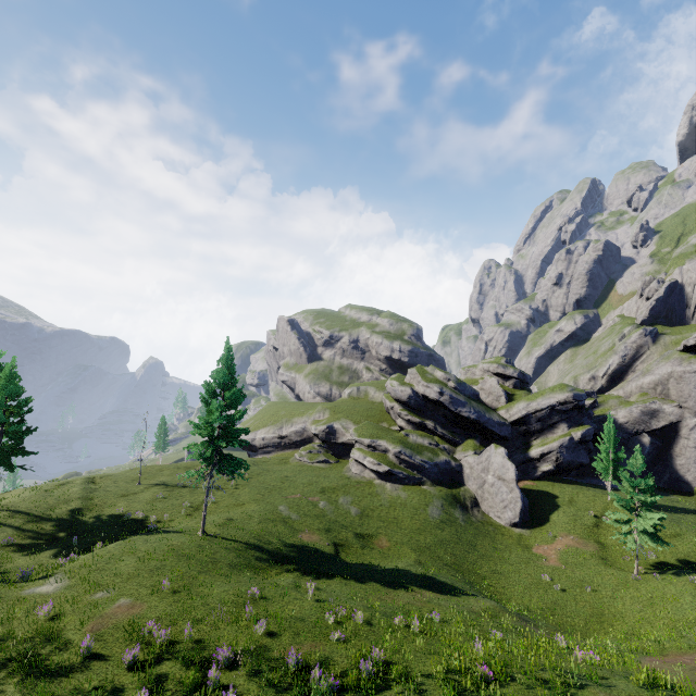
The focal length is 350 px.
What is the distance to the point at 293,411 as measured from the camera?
62156 mm

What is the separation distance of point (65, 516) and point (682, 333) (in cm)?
9289

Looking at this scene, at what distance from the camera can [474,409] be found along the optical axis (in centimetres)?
4972

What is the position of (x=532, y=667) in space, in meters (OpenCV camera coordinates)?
(7.52, 13.03, 14.20)

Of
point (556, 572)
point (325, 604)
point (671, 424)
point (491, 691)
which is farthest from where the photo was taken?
point (671, 424)

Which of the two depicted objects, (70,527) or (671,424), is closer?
(70,527)

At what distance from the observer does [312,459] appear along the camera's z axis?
2010 inches

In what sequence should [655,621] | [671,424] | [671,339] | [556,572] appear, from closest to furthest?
[655,621]
[556,572]
[671,424]
[671,339]

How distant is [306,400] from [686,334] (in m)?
71.6

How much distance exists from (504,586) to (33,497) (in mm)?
44493

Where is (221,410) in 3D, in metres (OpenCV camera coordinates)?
(-10.06, 4.97, 27.64)

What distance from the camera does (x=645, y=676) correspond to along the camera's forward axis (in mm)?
15375

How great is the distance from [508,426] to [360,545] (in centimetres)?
2948

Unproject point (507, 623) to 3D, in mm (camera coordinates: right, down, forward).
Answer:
(10058, 17403, 21969)

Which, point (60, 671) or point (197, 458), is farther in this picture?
point (197, 458)

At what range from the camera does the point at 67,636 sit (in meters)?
15.3

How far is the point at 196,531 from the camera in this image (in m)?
27.8

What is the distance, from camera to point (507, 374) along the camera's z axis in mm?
58969

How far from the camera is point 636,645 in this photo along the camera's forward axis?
71.1ft

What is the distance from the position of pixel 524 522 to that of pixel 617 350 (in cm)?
4111

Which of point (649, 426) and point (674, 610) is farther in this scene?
point (649, 426)

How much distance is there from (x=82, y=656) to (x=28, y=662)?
188 cm

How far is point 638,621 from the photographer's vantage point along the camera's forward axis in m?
25.0
